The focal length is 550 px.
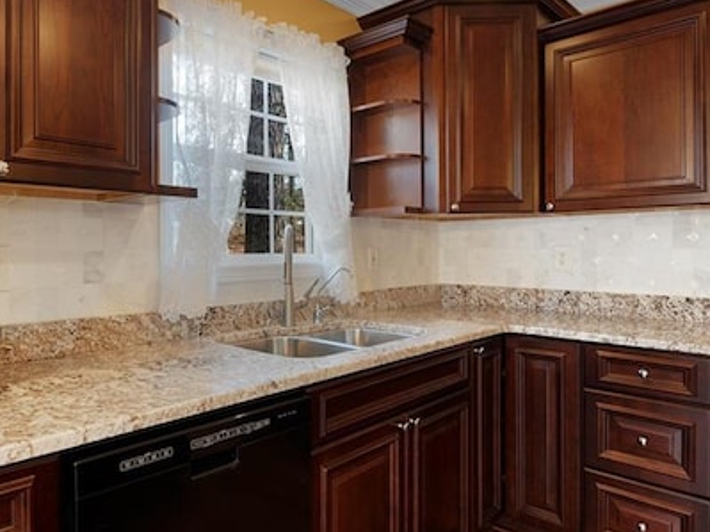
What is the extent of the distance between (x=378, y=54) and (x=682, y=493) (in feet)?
7.11

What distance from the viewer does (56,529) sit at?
99 centimetres

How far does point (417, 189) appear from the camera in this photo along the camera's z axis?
2.67 meters

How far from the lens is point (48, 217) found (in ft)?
5.22

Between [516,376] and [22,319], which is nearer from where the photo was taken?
[22,319]

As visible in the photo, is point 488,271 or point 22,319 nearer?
point 22,319

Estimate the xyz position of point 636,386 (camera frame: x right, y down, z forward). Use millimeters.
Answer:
(1039, 455, 2277)

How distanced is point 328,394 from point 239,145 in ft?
3.38

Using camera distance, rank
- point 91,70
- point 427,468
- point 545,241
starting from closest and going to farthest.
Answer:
point 91,70 < point 427,468 < point 545,241

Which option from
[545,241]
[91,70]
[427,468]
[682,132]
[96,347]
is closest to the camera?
[91,70]

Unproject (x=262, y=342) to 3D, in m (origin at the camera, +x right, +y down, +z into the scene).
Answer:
(-0.37, 0.30, 2.14)

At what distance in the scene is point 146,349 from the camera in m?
1.76

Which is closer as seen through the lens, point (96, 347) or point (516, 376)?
point (96, 347)

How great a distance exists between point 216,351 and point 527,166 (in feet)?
5.71

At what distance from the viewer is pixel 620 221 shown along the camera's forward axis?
9.48ft

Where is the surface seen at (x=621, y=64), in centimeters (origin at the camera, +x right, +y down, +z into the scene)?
(113, -87, 256)

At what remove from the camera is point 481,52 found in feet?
8.72

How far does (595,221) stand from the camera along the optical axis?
2.95 meters

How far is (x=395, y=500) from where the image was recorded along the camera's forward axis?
6.19 feet

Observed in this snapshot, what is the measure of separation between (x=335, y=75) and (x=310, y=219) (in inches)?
27.1

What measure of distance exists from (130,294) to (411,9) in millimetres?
1895

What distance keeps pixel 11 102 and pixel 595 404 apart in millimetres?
2296

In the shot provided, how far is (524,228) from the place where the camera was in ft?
10.4
